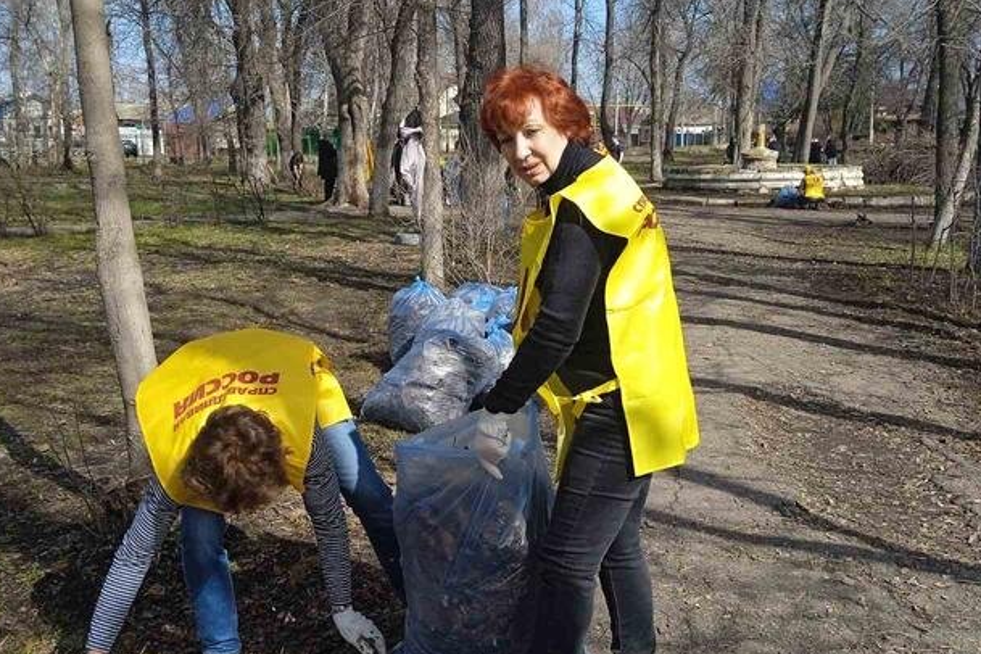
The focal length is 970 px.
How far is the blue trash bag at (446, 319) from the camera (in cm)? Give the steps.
Edges: (417, 330), (486, 329)
True size ≈ 36.0 cm
Apparent size = sqrt((486 - 417)^2 + (330 - 329)^2) = 69 px
Depth = focal length * true size / apparent size = 970 * 36.0 / 69 = 506.1 cm
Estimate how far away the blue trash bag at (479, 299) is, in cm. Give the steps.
Edges: (453, 291), (494, 310)
True size ≈ 27.0 cm
Apparent size = sqrt((494 - 453)^2 + (310 - 291)^2) = 45 px
Depth = focal length * true size / apparent size = 970 * 27.0 / 45 = 582.0 cm
